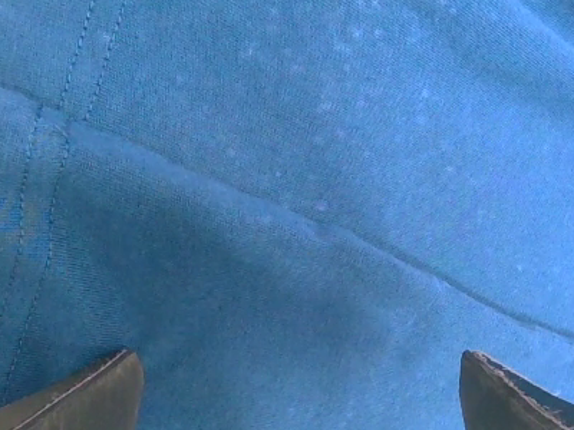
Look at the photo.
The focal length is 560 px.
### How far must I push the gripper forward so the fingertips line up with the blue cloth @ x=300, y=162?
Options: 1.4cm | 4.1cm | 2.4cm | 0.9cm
4.1cm

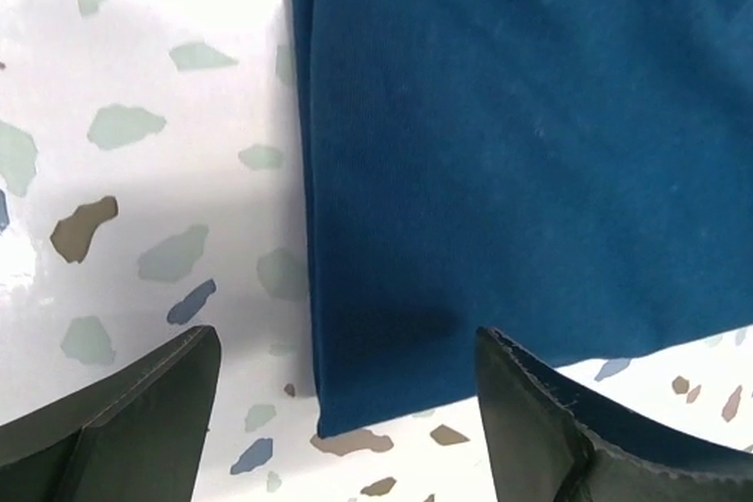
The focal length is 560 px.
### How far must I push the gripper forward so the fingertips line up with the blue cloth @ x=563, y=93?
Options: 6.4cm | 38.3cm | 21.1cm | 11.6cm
6.4cm

